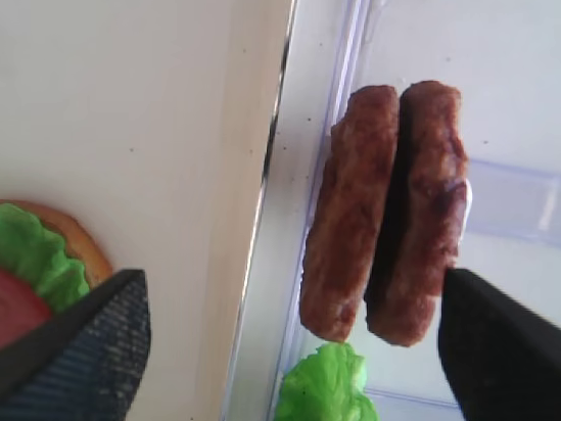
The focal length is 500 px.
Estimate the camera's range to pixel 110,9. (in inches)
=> 8.3
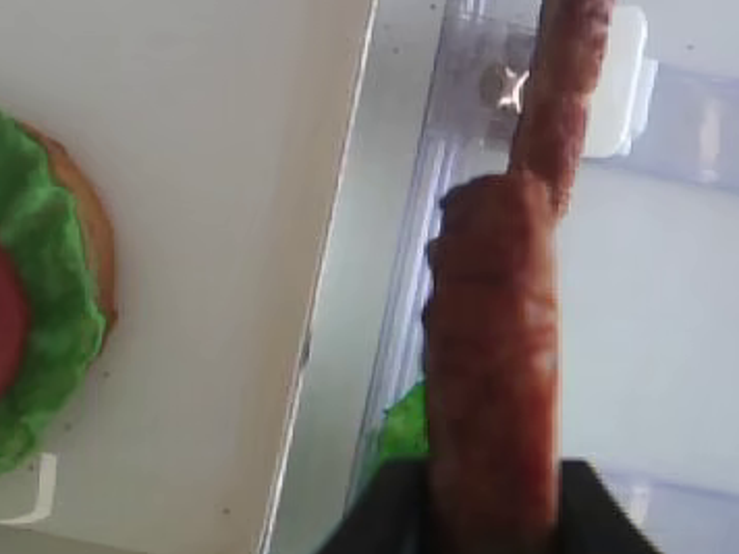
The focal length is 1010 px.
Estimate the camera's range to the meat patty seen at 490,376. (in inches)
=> 3.9
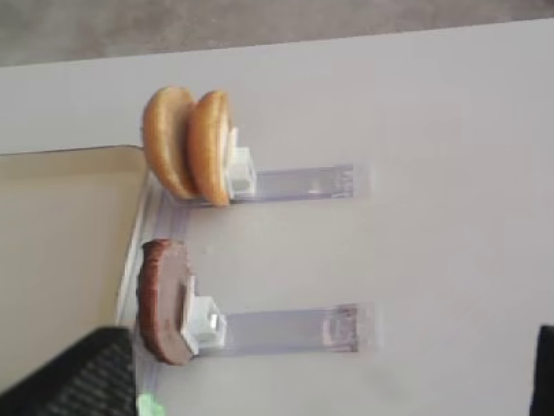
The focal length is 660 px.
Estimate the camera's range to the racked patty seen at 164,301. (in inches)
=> 17.4
